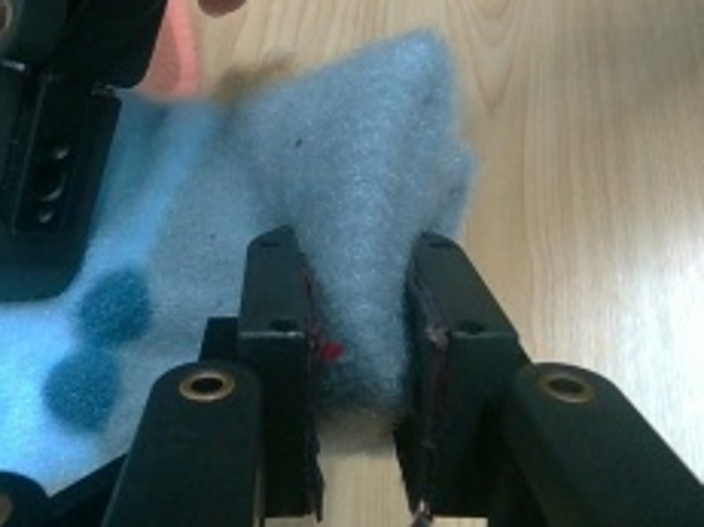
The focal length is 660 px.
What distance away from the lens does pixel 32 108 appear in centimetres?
11.4

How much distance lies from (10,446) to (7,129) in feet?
0.186

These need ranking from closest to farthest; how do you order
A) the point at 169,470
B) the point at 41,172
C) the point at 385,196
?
1. the point at 169,470
2. the point at 385,196
3. the point at 41,172

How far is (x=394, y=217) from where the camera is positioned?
9.5 centimetres

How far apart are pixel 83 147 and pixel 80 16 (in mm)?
23

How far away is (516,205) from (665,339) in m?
0.064

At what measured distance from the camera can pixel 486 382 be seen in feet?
0.245

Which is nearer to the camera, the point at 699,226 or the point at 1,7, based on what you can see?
the point at 1,7

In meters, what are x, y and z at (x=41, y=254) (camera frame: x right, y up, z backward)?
(-0.056, 0.002, -0.113)

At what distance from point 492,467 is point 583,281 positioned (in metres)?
0.157

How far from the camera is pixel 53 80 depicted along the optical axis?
0.114 m

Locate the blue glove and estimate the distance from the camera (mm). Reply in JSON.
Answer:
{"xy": [312, 187], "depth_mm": 100}

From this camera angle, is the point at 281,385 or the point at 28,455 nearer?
the point at 281,385

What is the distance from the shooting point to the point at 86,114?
0.121 metres

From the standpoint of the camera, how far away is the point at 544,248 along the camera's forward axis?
23.1cm

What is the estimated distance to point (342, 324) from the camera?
3.44 inches

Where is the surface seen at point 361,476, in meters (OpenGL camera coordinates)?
(0.002, -0.066, -0.206)

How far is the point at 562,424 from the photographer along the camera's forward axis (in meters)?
0.066
